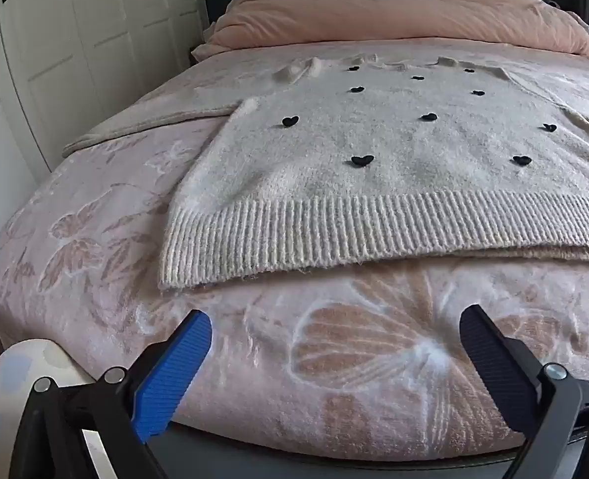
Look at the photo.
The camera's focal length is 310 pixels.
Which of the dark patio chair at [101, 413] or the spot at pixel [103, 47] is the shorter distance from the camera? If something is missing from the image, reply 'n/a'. n/a
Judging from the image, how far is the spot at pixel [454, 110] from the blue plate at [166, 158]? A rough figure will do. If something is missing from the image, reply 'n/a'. n/a
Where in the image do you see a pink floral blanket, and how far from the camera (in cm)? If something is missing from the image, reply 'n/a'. [102, 245], 22 cm
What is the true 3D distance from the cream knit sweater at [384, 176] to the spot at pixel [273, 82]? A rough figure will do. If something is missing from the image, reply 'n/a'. 35 cm
